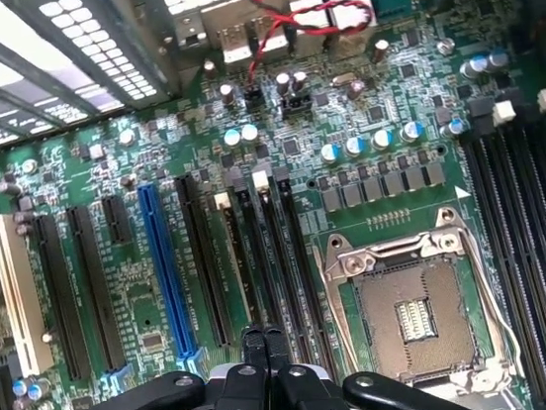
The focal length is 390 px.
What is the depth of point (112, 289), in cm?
21.2
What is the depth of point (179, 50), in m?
0.194
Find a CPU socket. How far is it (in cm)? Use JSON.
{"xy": [417, 315], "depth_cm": 19.5}
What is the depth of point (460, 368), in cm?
18.9
